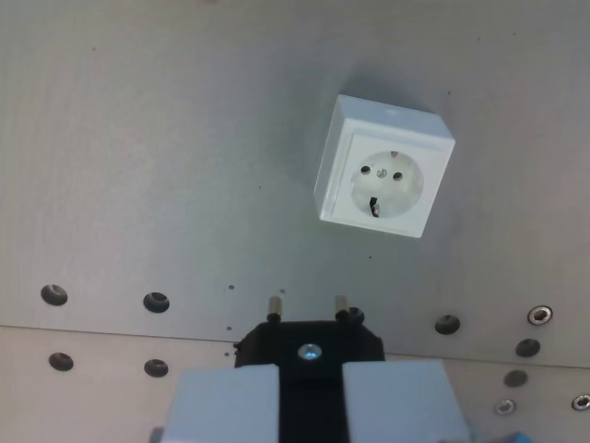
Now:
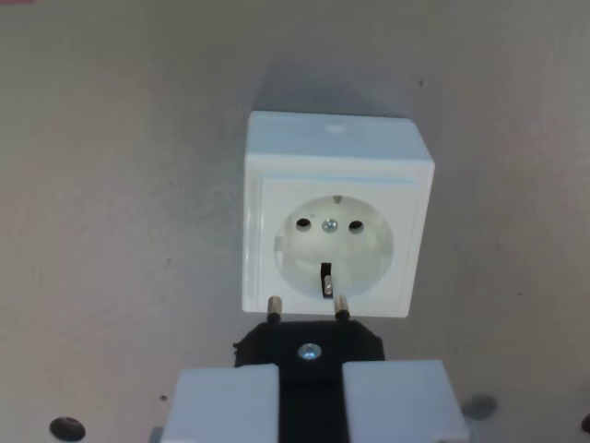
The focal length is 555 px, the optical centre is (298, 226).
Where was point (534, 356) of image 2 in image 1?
[491, 292]
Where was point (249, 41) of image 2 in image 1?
[347, 50]
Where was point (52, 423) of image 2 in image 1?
[145, 296]
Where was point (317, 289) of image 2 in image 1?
[369, 211]
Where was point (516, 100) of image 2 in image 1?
[506, 113]
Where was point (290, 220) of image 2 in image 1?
[361, 165]
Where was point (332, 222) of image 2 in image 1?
[383, 171]
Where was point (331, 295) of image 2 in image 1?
[377, 216]
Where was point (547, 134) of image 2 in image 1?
[522, 138]
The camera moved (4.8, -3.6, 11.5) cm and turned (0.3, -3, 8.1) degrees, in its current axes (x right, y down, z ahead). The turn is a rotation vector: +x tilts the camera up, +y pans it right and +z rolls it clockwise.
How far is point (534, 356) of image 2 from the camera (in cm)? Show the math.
Same point in image 1: (491, 292)
Lens distortion: small
Corrected for the turn = (491, 292) rotated by (-0.3, 3, -8.1) degrees = (532, 266)
Shift in y = 266 - 356 = -90 px
Pixels from centre = 266 - 226 = 40 px
Depth = (focal length · move down - pixels from centre · move ahead) / shift = (555 · (-3.6) - 40 · 11.5) / (-90) = (-1998 - 460) / (-90) = -2458 / (-90) = 27.3 cm
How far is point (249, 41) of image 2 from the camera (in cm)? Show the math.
Same point in image 1: (347, 50)
Lens distortion: small
Corrected for the turn = (347, 50) rotated by (-0.3, 3, -8.1) degrees = (351, 45)
Shift in x = 351 - 249 = 102 px
Pixels from centre = 351 - 298 = 53 px
Depth = (focal length · move right - pixels from centre · move ahead) / shift = (555 · 4.8 - 53 · 11.5) / 102 = (2664 - 609.5) / 102 = 2054.5 / 102 = 20.1 cm
